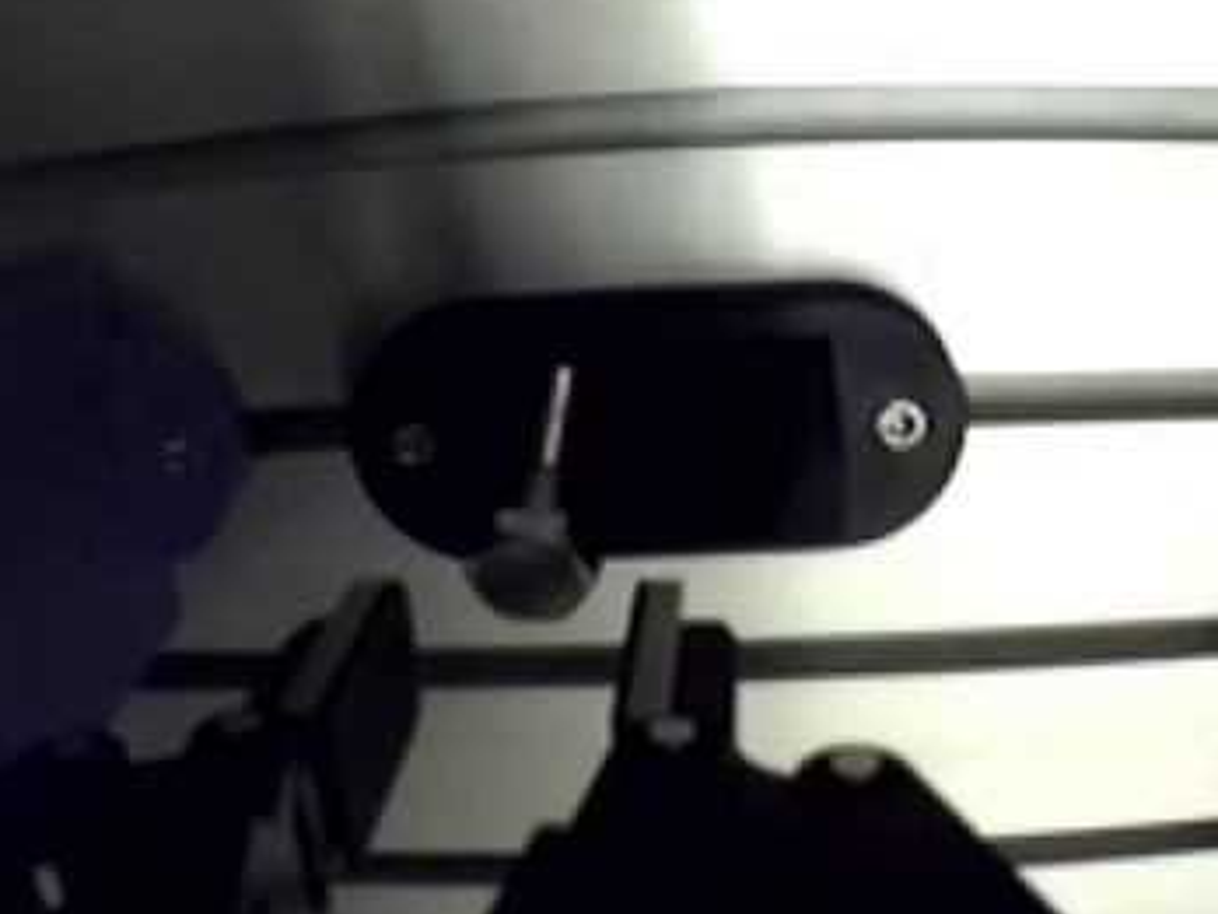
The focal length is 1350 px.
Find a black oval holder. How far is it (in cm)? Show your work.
Position in the image: (768, 404)
Edge pixels: (348, 435), (967, 409)
Span in the image = √((967 - 348)² + (435 - 409)²) = 620 px
True span ≈ 10.4 cm
Distance from the camera = focal length × true span / span in the image = 1350 × 10.4 / 620 = 22.6 cm
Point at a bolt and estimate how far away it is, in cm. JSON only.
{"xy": [901, 421], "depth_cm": 21.9}
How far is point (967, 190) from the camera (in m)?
0.214
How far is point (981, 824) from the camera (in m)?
0.267
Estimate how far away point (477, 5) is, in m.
0.200
